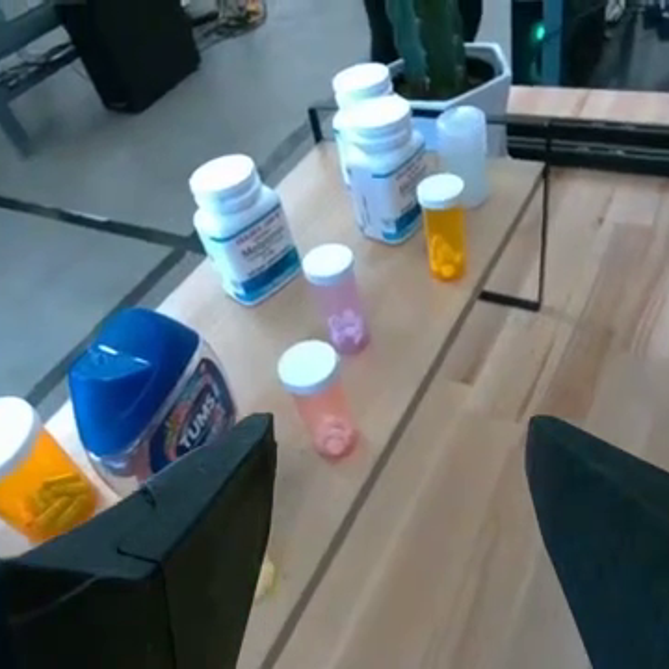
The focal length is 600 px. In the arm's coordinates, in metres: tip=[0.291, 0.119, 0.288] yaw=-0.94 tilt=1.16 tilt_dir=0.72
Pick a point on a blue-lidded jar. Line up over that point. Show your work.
Blue-lidded jar: pixel (142, 391)
Going straight down, the gripper lands: below the picture
Gap right in the picture ≈ -0.114 m
Gap up in the picture ≈ 0.093 m
Picture right, in the arm's axes = (cos(yaw), sin(yaw)) = (cos(-0.94), sin(-0.94)) = (0.590, -0.808)
Picture up, in the arm's axes = (-sin(yaw), cos(yaw)) = (0.808, 0.590)
Move = gap right × picture right + gap up × picture up = -0.114 × (0.590, -0.808) + 0.093 × (0.808, 0.590) = (0.008, 0.147) m
Target = tip + move = (0.291, 0.119) + (0.008, 0.147) = (0.299, 0.266) m
Distance to move = √(0.008² + 0.147²) = 0.147 m
Lined up already (within 0.02 m)? 0.147 ≥ 0.02, so no
